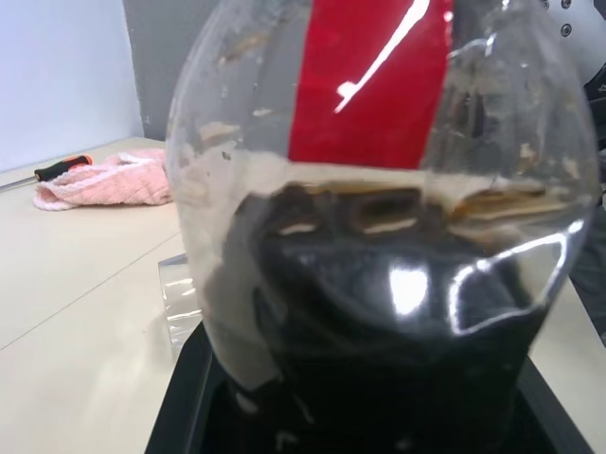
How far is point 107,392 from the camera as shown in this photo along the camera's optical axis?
219mm

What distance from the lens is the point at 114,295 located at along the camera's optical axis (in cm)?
30.5

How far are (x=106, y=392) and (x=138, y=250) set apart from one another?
179 mm

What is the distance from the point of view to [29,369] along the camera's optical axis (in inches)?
9.16

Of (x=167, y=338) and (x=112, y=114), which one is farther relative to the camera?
(x=112, y=114)

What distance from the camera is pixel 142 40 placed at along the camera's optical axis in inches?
31.64

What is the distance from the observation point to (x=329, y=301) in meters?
0.075

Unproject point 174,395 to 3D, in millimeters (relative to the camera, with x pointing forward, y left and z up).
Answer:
(67, 24, -30)

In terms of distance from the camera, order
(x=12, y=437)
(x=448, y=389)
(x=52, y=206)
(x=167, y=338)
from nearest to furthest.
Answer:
(x=448, y=389)
(x=12, y=437)
(x=167, y=338)
(x=52, y=206)

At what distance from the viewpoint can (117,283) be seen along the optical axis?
12.60 inches

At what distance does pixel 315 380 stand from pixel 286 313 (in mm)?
14

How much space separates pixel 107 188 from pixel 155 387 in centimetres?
32.3

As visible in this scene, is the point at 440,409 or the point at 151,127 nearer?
the point at 440,409

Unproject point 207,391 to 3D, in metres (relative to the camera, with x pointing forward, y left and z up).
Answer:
(0.068, 0.018, -0.030)

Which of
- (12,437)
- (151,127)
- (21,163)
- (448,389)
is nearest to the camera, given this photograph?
(448,389)

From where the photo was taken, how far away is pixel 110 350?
0.819ft

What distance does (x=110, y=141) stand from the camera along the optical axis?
0.795m

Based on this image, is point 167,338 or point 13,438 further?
point 167,338

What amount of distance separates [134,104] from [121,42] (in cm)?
13.1

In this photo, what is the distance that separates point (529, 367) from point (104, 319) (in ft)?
0.943

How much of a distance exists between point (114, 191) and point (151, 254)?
0.154 m

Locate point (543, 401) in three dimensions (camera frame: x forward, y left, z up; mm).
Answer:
(67, -44, -32)

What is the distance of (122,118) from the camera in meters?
0.817
